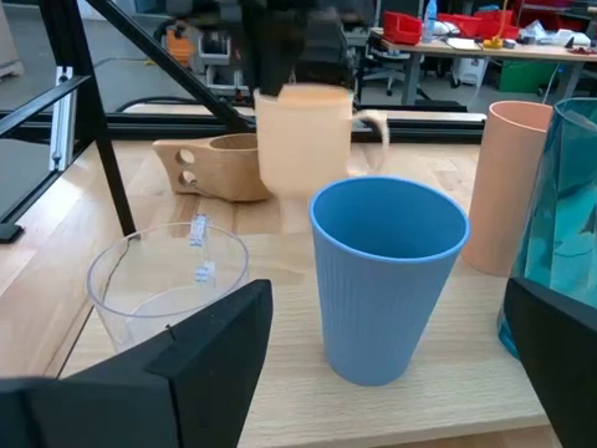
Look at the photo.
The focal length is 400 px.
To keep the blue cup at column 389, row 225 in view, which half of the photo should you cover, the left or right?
left
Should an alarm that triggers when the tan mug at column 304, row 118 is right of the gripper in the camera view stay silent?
yes
